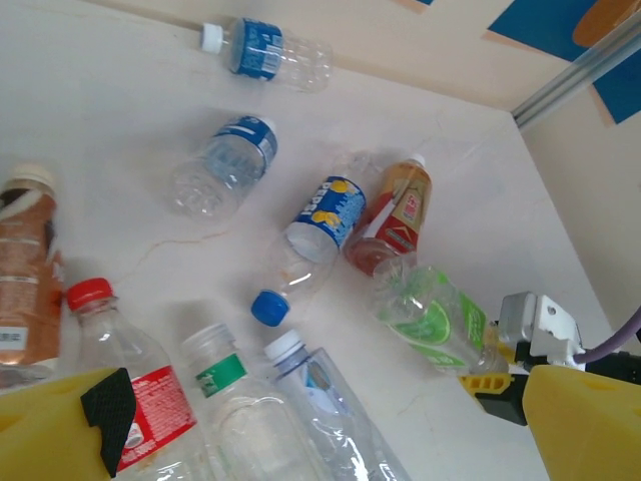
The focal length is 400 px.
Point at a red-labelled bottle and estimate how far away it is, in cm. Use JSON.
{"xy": [388, 229], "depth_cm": 40.9}
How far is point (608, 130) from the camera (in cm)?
71.5
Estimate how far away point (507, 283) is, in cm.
57.1
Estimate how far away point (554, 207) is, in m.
0.73
